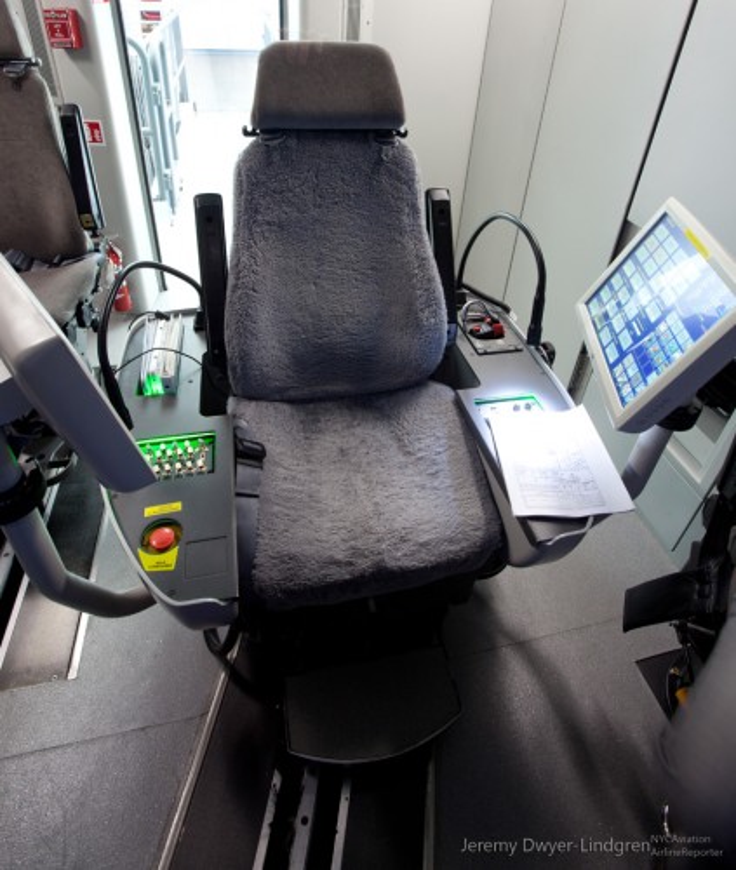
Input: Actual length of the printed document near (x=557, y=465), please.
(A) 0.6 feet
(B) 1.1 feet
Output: (B) 1.1 feet
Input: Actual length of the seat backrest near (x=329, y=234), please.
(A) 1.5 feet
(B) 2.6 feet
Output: (B) 2.6 feet
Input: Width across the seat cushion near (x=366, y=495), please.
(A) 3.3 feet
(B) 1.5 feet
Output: (B) 1.5 feet
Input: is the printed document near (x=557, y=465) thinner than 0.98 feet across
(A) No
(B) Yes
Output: (B) Yes
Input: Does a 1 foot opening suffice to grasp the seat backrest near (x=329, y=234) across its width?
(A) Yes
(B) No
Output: (B) No
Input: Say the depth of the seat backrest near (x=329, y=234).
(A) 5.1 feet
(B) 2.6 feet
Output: (A) 5.1 feet
